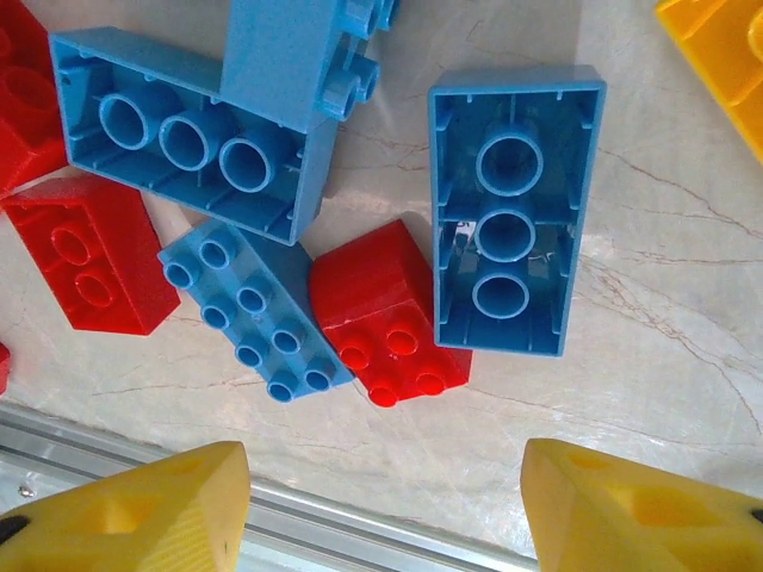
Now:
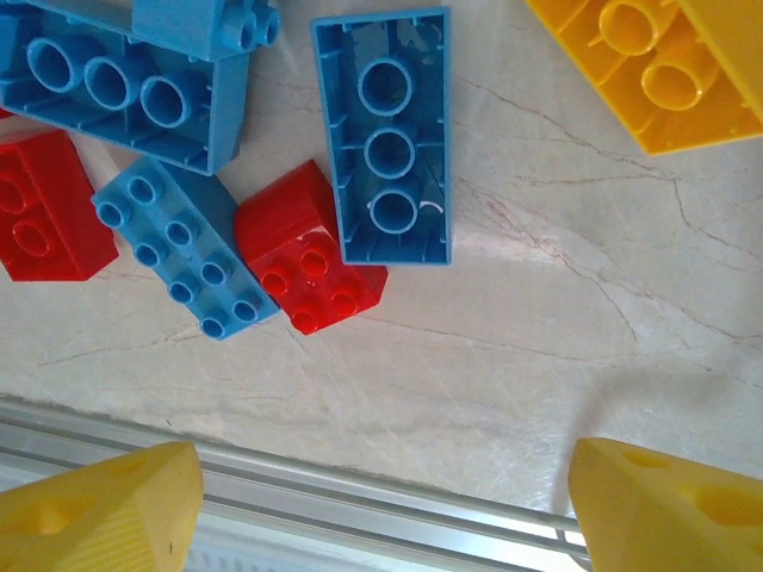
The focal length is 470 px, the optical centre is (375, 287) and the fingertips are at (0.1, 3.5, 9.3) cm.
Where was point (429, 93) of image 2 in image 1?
[551, 162]
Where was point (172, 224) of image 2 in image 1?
[244, 290]
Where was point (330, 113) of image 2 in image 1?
[439, 189]
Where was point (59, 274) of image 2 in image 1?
[120, 325]
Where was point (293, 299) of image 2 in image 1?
[373, 373]
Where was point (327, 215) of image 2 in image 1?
[419, 290]
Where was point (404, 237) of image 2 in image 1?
[507, 321]
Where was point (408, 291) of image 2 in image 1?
[495, 362]
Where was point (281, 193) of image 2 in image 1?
[366, 258]
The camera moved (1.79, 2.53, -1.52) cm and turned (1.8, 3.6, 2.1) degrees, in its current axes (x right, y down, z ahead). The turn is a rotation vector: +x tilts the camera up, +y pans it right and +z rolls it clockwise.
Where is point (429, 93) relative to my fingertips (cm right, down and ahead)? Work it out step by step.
In image 1: (551, 162)
Lens distortion: small
Corrected for the turn = (551, 162) rotated by (-1.8, -3.6, -2.1) degrees = (513, 174)
Parallax in x = 513 - 429 = 84 px
Pixels from centre = 513 - 375 = 138 px
Depth = (focal length × move right - pixels from centre × move ahead) / parallax = (470 × 1.79 - 138 × (-1.52)) / 84 = (841.3 - (-209.76)) / 84 = 1051.06 / 84 = 12.5 cm
Right of the camera = (x - centre x) × depth / focal length = (429 - 375) × 12.5 / 470 = 1.4 cm
Down from the camera = (y - centre y) × depth / focal length = (93 - 287) × 12.5 / 470 = -5.2 cm
Offset = (right, down, depth) - fingertips = (1.4, -5.2, 12.5) - (0.1, 3.5, 9.3) = (1.3, -8.7, 3.2) cm
Between the fingers? no
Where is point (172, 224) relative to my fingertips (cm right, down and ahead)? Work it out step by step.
In image 1: (244, 290)
Lens distortion: small
Corrected for the turn = (244, 290) rotated by (-1.8, -3.6, -2.1) degrees = (212, 310)
Parallax in y = 310 - 224 = 86 px
Pixels from centre = 310 - 287 = 23 px
Depth = (focal length × move down - pixels from centre × move ahead) / parallax = (470 × 2.53 - 23 × (-1.52)) / 86 = (1189.1 - (-34.96)) / 86 = 1224.06 / 86 = 14.2 cm
Right of the camera = (x - centre x) × depth / focal length = (172 - 375) × 14.2 / 470 = -6.1 cm
Down from the camera = (y - centre y) × depth / focal length = (224 - 287) × 14.2 / 470 = -1.9 cm
Offset = (right, down, depth) - fingertips = (-6.1, -1.9, 14.2) - (0.1, 3.5, 9.3) = (-6.2, -5.4, 4.9) cm
Between the fingers? no
